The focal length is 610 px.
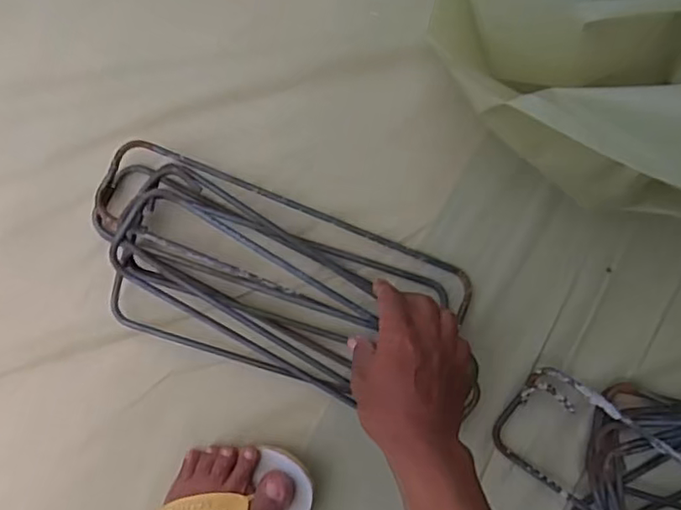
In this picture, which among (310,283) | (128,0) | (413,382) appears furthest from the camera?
(128,0)

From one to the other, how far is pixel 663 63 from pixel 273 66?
1.103 ft

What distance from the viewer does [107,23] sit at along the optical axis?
595mm

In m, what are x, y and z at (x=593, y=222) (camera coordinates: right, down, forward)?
(0.241, -0.031, 0.571)

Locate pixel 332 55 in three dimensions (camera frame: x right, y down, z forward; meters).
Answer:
(-0.007, -0.185, 0.565)

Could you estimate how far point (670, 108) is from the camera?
39.2cm

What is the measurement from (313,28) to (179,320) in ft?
1.01

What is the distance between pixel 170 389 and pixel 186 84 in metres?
0.30

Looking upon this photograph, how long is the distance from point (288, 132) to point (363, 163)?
0.257 feet

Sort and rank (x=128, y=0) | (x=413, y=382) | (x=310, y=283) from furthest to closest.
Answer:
1. (x=128, y=0)
2. (x=310, y=283)
3. (x=413, y=382)

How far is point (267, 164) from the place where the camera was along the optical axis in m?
0.59

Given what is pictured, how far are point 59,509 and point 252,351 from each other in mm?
269

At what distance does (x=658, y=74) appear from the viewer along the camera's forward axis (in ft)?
1.52

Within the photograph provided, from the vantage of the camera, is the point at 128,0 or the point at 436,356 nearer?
the point at 436,356

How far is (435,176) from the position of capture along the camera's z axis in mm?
567

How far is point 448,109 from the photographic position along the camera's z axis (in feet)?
1.81

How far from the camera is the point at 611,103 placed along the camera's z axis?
40.3 cm

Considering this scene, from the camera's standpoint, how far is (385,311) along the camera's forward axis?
464 mm

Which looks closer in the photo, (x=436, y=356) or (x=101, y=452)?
(x=436, y=356)

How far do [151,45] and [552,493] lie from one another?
0.57 metres

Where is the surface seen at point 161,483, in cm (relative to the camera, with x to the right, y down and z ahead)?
(-17.9, 23.0, 61.9)

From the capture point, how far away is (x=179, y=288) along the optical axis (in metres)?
0.56

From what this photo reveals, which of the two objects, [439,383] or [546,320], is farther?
[546,320]
